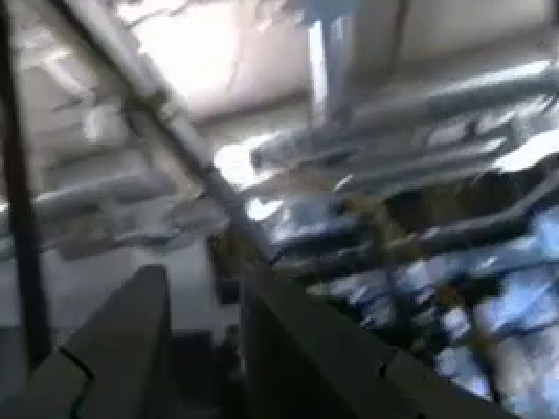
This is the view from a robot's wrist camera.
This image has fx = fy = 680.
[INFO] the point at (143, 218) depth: 5.61 meters
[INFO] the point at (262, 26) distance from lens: 3.85 meters
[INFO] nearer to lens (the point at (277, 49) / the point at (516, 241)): the point at (277, 49)
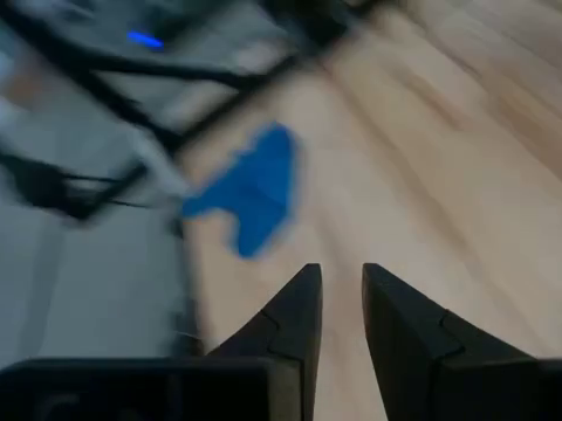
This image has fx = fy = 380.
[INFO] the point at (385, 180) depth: 0.48 meters
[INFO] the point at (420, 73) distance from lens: 0.54 meters
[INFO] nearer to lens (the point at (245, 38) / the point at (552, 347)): the point at (552, 347)
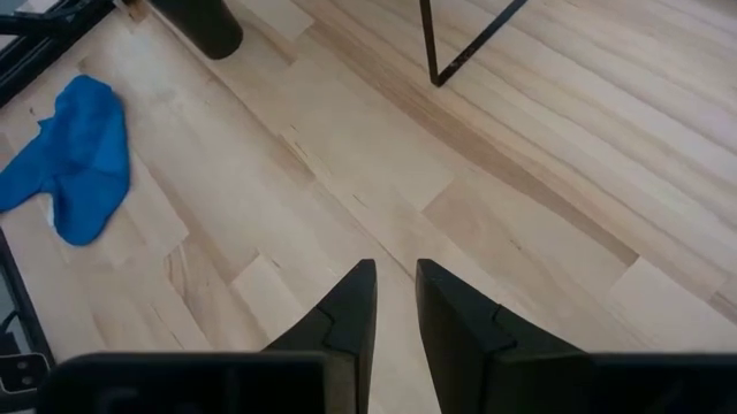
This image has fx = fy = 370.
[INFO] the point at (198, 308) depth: 0.37 meters
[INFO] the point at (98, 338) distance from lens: 0.39 meters
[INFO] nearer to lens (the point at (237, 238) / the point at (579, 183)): the point at (579, 183)
